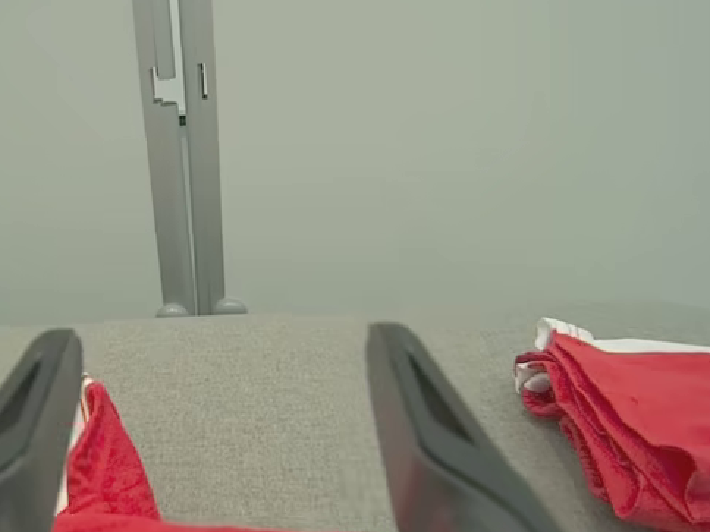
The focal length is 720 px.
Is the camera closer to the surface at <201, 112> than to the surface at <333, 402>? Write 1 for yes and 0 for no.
0
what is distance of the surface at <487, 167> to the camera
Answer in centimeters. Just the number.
81.5
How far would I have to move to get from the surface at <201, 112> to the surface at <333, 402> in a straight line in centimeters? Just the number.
44.2
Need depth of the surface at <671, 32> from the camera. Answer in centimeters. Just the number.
79.5
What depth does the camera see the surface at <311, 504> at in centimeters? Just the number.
31.8
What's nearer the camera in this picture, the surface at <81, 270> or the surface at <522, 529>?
surface at <522, 529>
